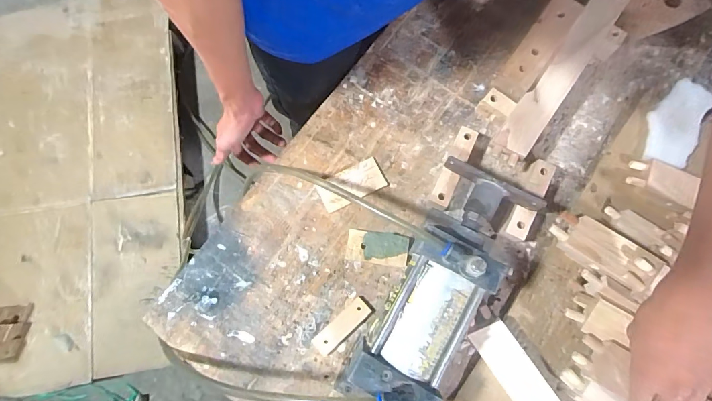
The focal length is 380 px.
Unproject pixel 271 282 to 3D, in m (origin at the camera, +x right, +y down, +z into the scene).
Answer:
(-0.112, 0.110, 0.506)

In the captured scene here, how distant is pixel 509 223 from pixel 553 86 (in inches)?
7.28

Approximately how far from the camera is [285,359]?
48.7 cm

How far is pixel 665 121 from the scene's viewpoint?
52.1 cm

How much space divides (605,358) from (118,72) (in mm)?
1488

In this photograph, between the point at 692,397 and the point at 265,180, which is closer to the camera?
the point at 692,397

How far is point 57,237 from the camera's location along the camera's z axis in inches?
46.47

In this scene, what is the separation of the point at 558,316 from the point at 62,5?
177.5cm

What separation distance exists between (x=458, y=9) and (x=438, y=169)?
0.828 ft

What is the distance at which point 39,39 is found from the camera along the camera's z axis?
1317 mm

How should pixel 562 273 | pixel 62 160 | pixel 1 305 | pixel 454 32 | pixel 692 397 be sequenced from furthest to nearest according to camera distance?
pixel 62 160, pixel 1 305, pixel 454 32, pixel 562 273, pixel 692 397

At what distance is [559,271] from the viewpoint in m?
0.496

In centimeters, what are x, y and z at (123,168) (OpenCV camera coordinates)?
(-73.6, -10.1, 119.6)

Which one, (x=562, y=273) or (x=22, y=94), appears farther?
(x=22, y=94)

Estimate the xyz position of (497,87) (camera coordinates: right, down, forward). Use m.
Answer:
(0.188, -0.151, 0.505)

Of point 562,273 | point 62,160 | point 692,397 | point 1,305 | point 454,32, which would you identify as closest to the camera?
point 692,397

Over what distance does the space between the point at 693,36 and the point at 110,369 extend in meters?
1.549

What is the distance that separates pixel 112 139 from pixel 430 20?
3.660ft

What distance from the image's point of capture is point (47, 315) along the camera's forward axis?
1.151 metres

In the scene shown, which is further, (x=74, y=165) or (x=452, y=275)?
(x=74, y=165)

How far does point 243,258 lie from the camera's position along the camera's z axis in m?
0.513

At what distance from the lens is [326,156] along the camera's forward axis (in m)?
0.537

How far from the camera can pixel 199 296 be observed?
1.658 feet
